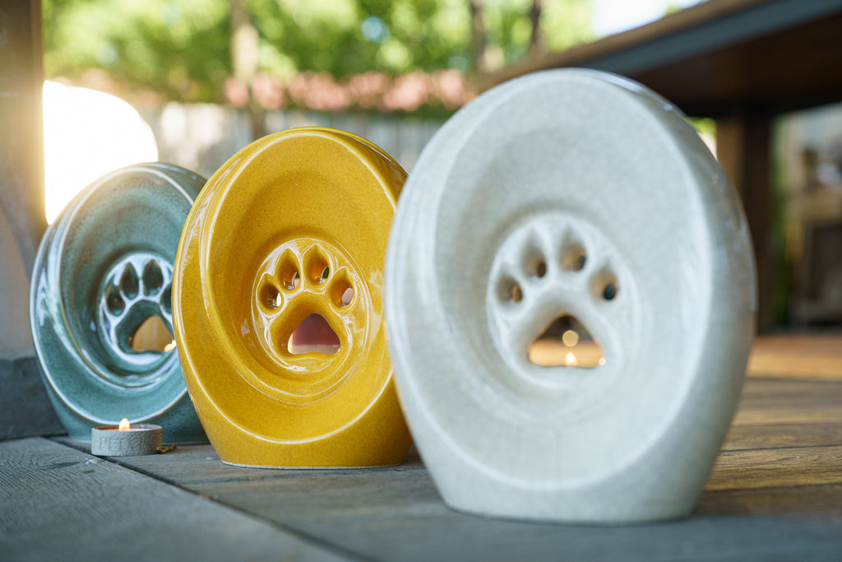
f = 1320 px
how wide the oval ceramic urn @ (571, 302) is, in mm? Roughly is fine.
158 mm
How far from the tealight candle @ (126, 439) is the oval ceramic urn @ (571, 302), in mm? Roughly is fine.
281 mm
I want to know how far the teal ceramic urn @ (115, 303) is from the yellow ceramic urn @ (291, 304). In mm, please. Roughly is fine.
152 mm
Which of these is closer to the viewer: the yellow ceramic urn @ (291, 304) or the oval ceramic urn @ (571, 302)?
The oval ceramic urn
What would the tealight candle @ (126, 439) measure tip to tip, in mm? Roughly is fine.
39 mm
